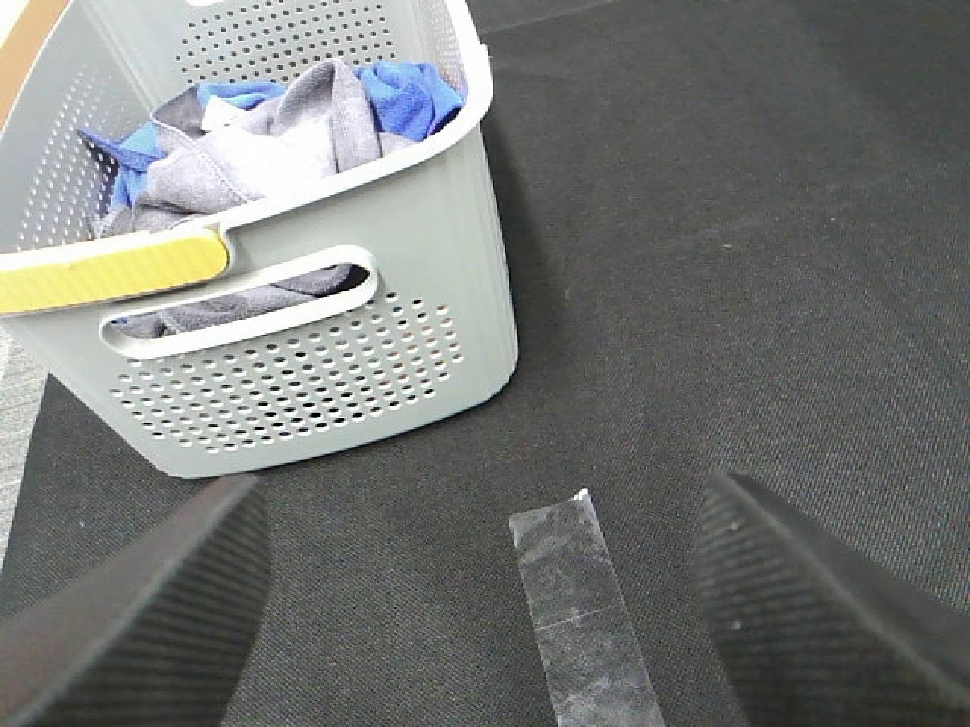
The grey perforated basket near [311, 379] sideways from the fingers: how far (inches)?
Left: 3.3 inches.
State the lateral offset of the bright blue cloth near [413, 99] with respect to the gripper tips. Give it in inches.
Left: 1.6 inches.
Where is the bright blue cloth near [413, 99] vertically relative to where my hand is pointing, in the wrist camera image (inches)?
Up: 1.5 inches.
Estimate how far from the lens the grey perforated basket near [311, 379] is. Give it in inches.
~14.9 inches.
